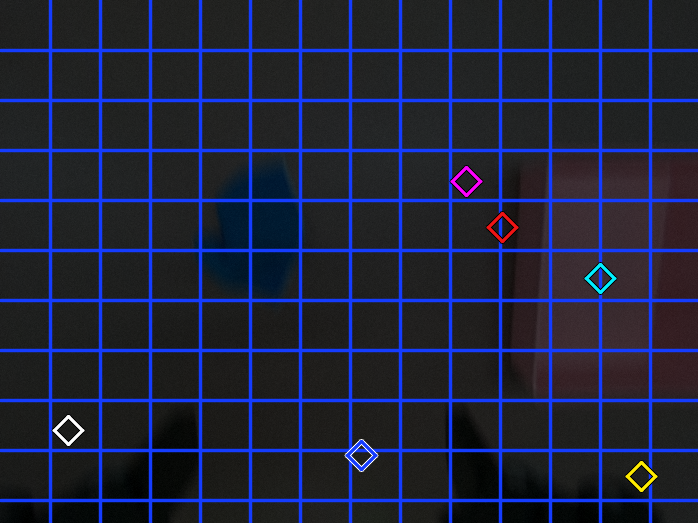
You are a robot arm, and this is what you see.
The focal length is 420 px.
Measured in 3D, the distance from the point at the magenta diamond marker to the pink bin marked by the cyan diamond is 10.1 inches.
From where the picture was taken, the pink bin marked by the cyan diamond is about 25.1 inches away.
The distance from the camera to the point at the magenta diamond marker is 24.0 inches.
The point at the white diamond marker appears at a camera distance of 25.8 inches.
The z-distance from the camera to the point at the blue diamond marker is 26.5 inches.
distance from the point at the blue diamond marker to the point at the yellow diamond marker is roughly 18.4 inches
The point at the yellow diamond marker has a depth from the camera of 27.2 inches.
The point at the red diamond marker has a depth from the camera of 24.5 inches.
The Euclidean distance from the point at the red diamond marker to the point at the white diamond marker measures 29.1 inches.
